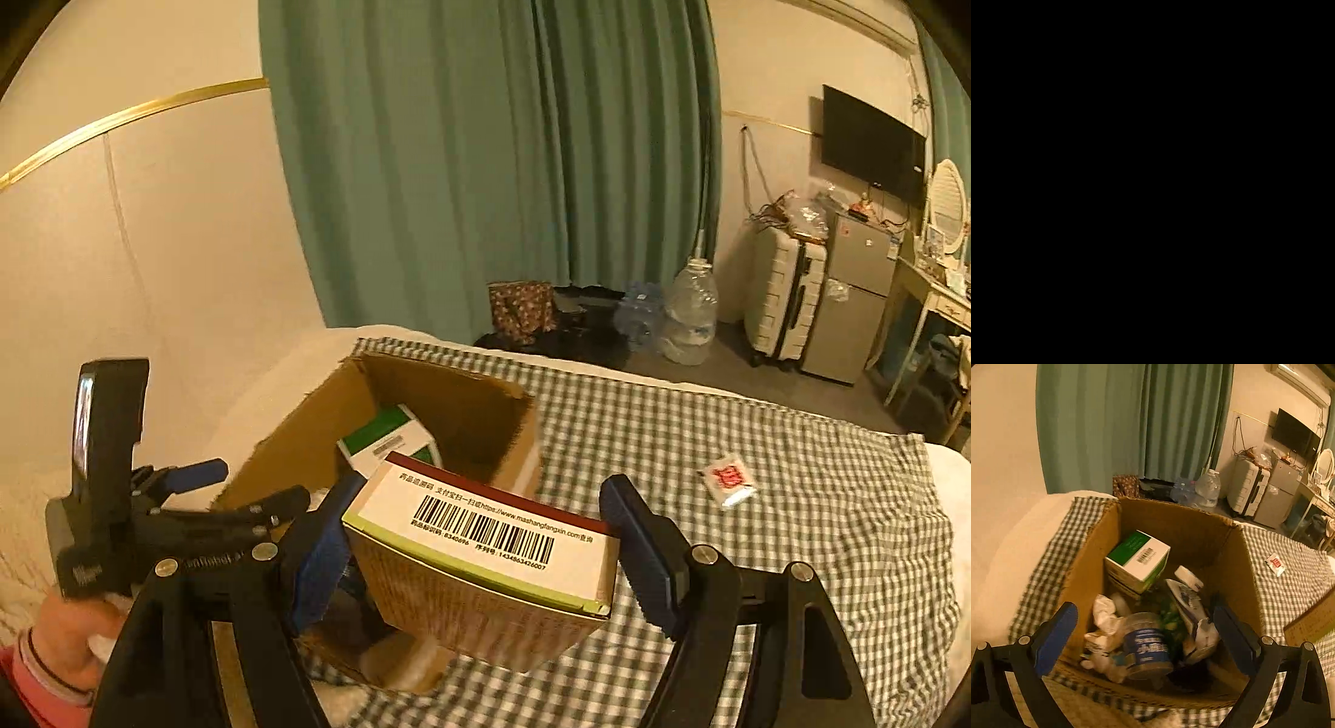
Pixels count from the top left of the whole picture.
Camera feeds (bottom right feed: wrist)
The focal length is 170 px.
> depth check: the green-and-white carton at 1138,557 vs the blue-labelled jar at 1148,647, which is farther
green-and-white carton
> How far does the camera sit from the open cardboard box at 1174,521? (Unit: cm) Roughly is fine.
30
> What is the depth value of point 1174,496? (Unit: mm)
1613
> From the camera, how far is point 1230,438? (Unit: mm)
1509
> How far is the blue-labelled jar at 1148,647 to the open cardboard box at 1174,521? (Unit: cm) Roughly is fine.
20
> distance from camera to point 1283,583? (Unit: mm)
376
